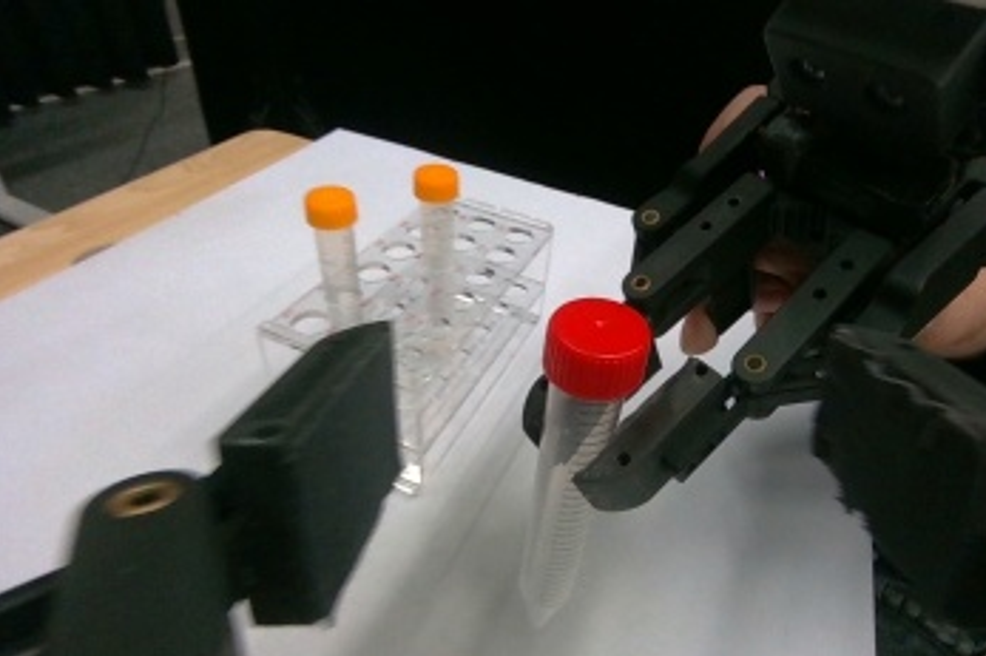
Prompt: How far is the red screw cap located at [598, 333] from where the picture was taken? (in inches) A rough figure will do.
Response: 5 in

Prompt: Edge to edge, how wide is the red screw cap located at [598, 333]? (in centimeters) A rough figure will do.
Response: 2 cm

